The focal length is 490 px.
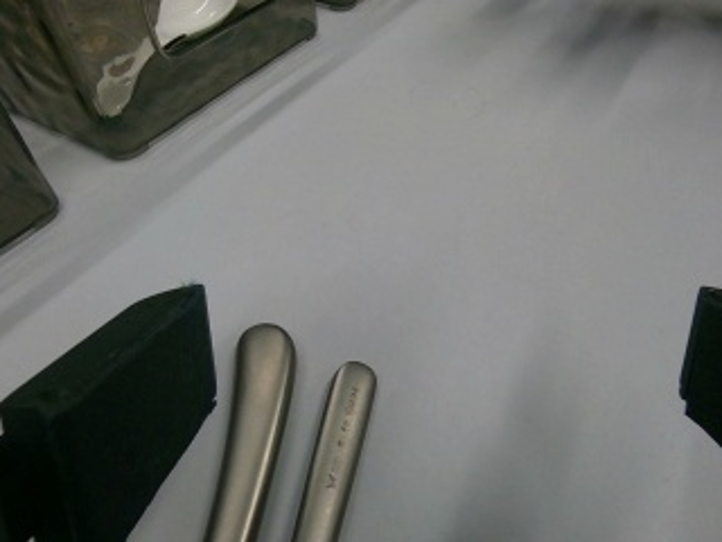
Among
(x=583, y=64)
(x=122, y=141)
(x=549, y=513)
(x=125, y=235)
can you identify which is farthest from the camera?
(x=583, y=64)

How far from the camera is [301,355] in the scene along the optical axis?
159 millimetres

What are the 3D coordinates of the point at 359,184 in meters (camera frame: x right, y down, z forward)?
(0.000, -0.037, 0.211)

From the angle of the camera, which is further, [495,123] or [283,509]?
[495,123]

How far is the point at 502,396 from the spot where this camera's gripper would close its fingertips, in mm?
53

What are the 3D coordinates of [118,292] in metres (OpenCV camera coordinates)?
(-0.083, 0.007, 0.176)

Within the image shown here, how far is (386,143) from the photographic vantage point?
9.04 inches

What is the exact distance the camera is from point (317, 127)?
23.7 centimetres

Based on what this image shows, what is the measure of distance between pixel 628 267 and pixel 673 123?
115 mm

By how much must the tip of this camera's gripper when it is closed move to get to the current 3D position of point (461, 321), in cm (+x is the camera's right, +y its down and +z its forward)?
(1.5, 1.0, 5.3)

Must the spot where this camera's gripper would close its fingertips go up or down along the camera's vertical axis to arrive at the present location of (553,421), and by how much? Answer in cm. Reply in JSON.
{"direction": "down", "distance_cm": 3.8}

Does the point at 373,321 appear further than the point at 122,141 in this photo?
No

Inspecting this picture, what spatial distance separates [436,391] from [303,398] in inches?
1.59

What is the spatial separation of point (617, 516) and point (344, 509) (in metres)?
0.073

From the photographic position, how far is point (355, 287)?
0.176 metres

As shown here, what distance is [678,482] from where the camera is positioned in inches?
5.11

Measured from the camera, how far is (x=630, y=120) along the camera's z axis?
24.2 centimetres

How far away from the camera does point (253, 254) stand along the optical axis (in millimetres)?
186

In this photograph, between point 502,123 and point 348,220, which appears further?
point 502,123

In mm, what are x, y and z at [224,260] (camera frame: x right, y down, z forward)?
(-49, -4, 184)

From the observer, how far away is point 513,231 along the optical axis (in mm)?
193

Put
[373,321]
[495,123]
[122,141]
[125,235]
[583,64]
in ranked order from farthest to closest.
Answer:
[583,64]
[495,123]
[122,141]
[125,235]
[373,321]

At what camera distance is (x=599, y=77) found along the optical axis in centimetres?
26.9

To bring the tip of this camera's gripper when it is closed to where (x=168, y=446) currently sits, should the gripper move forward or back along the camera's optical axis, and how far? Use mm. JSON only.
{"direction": "back", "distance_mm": 39}

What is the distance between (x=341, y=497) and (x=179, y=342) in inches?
3.02

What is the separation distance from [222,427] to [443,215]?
114mm

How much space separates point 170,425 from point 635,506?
12.2cm
